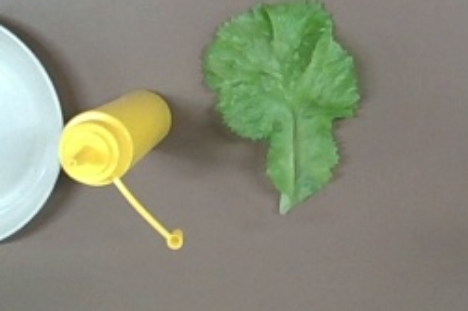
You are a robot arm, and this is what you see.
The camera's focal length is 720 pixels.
Q1. For a 8 cm opening, is the green lettuce leaf narrow enough?
A1. No

Q2. How far off is the green lettuce leaf from whoever took this picture? (in cm) Just the number.
A2. 56.7

Q3. What is the true 3D distance from the green lettuce leaf located at (278, 75) to the yellow squeeze bottle located at (105, 142)? (in cm) Just the number.
A3. 16.8

Q4. depth of the yellow squeeze bottle
(in cm) Just the number.
A4. 44.3

